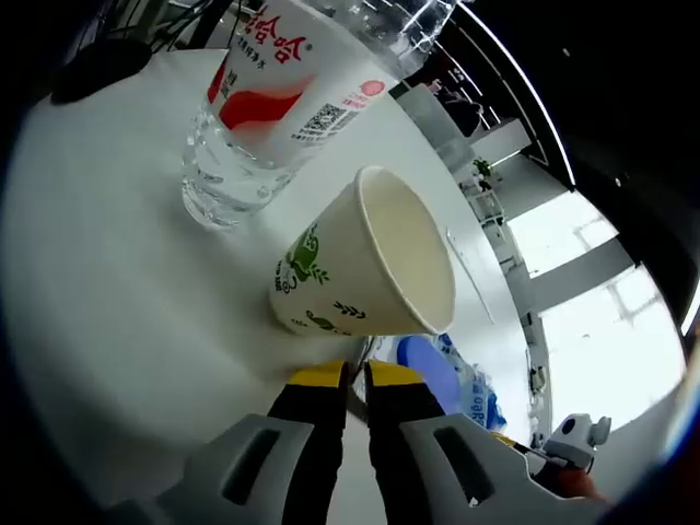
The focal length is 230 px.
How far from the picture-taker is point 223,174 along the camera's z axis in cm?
7.5

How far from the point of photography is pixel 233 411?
8.0 cm

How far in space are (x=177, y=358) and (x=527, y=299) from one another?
1926 mm

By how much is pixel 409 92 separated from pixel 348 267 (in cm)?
106.8

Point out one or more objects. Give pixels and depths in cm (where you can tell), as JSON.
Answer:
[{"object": "paper cup", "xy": [366, 268], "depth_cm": 7.0}, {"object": "white table", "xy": [111, 273]}, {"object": "clear wipes pack", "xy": [436, 377]}, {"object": "clear plastic water bottle", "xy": [279, 98]}]

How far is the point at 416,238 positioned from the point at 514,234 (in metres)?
4.51

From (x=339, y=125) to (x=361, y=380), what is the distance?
13.6cm

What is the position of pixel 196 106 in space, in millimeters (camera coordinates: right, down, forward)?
(-126, -121, 117)

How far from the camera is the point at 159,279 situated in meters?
0.08

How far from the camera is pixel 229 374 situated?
8.8 centimetres

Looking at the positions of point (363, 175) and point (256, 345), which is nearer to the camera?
point (363, 175)

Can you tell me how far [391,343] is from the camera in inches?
6.56

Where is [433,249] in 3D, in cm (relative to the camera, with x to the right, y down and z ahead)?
(3.9, -0.6, 11.4)

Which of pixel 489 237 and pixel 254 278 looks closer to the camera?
pixel 254 278

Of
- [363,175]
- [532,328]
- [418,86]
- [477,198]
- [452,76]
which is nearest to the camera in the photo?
[363,175]

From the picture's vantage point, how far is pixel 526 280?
1.36 m

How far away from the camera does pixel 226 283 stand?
106 mm

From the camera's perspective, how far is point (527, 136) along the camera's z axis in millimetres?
3990
